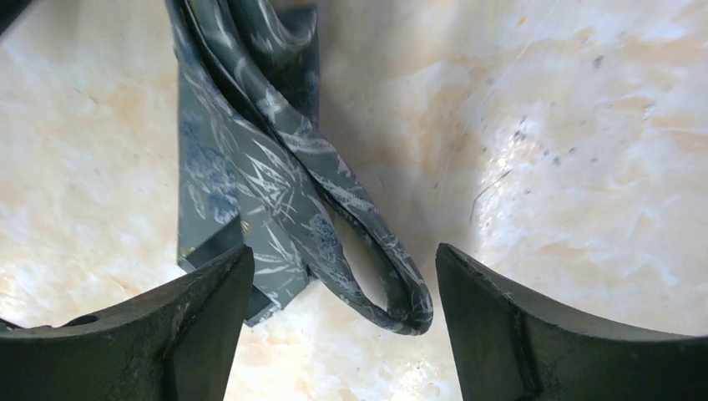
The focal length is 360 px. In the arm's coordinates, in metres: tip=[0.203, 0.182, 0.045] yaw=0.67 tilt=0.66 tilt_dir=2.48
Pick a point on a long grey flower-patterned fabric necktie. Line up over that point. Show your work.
Long grey flower-patterned fabric necktie: pixel (264, 171)
Spot straight below the gripper: (352, 239)
Gap right in the image: about -0.034 m
Gap up in the image: about 0.033 m
Image right, in the arm's axes = (cos(yaw), sin(yaw)) = (cos(0.67), sin(0.67)) = (0.784, 0.621)
Image up, in the arm's axes = (-sin(yaw), cos(yaw)) = (-0.621, 0.784)
Move = gap right * image right + gap up * image up = -0.034 * (0.784, 0.621) + 0.033 * (-0.621, 0.784) = (-0.047, 0.005) m
New position = tip + move = (0.203, 0.182) + (-0.047, 0.005) = (0.156, 0.187) m
Length of the move = sqrt((-0.047)^2 + 0.005^2) = 0.047 m
Lined up to begin with (within 0.02 m)? 0.047 >= 0.02, so no
